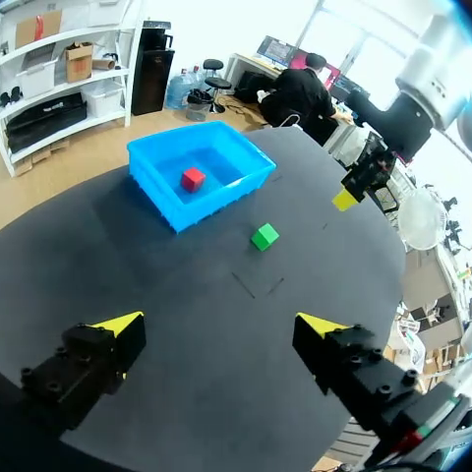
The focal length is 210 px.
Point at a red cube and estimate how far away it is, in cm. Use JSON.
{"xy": [193, 179], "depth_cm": 33.8}
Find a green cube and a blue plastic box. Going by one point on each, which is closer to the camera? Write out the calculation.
Green cube: at (265, 236), depth: about 32.9 cm
Blue plastic box: at (234, 166), depth: about 43.7 cm
Depths: 32.9 < 43.7
Closer to the camera: green cube
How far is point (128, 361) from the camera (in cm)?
8.0
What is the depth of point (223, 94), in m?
2.357
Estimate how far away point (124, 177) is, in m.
0.344
